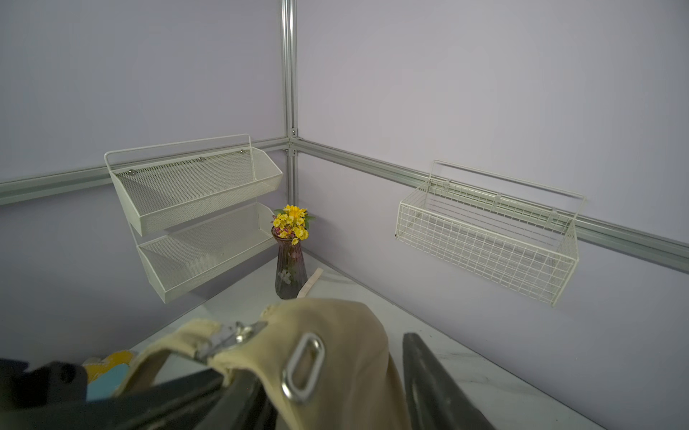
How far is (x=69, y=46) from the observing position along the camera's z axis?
0.40 m

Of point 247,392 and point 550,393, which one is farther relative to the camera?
point 550,393

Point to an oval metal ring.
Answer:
[301,367]

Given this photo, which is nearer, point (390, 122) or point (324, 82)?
point (390, 122)

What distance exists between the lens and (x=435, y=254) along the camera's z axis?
0.64 m

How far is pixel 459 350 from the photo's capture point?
0.63 metres

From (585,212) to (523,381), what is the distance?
0.41 meters

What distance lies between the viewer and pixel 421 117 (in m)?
0.55

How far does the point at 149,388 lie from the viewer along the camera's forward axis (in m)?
0.07

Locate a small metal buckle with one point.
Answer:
(230, 337)

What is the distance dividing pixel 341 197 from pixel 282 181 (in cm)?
24.0

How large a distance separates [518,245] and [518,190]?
108 millimetres

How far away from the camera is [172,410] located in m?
0.07

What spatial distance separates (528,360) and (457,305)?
0.582 feet

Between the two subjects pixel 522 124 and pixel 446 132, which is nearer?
pixel 522 124

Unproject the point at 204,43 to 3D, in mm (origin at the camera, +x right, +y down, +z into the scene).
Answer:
(-315, -360, 557)

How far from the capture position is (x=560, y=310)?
1.633ft

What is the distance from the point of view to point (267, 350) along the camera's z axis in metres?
0.07

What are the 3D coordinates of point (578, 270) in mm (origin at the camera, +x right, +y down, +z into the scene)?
(454, 108, 459)
